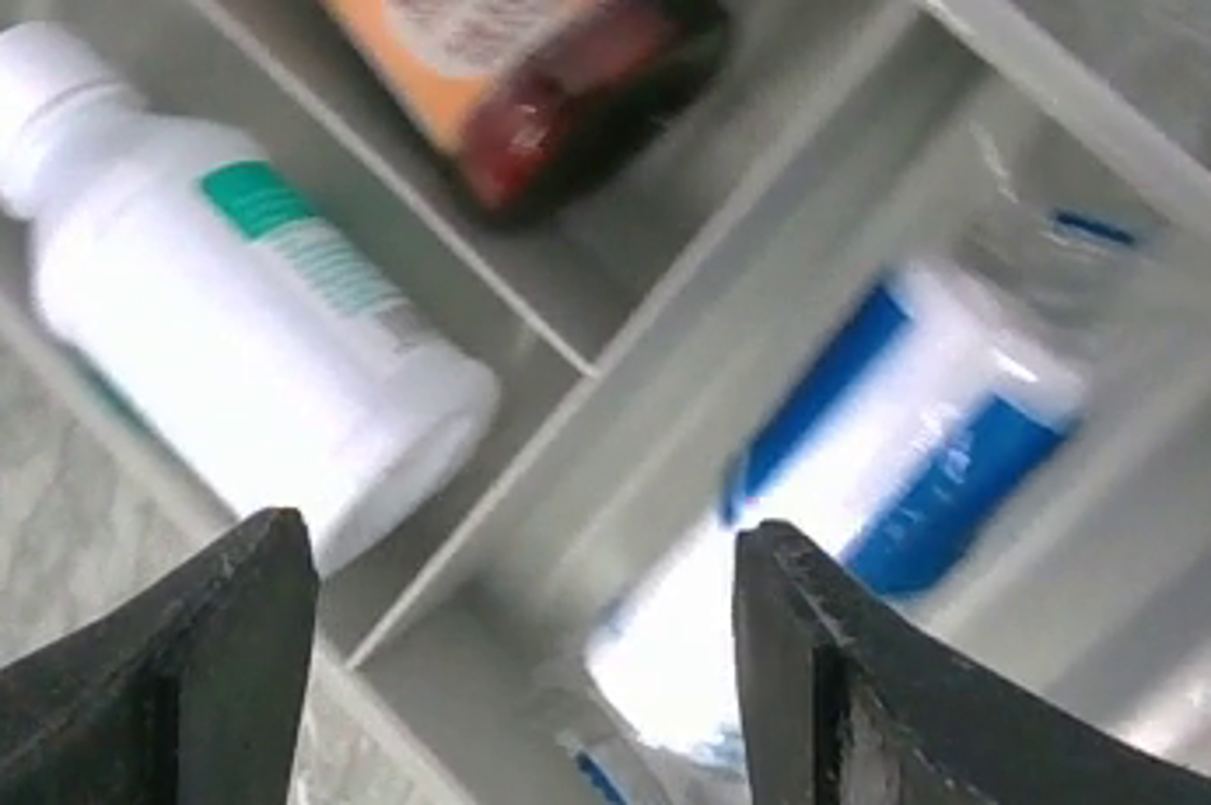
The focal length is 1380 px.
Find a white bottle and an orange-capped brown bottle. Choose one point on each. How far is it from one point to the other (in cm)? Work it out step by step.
White bottle: at (250, 334), depth ≈ 20.6 cm
Orange-capped brown bottle: at (537, 26), depth ≈ 17.7 cm
Gap across the image ≈ 5.8 cm
Depth gap = 20.6 − 17.7 = 2.9 cm
Distance = √(gap across the image² + depth gap²) = √(5.8² + 2.9²) = 6.5 cm
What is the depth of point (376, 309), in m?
0.210
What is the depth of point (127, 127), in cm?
21.9
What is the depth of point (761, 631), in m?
0.130
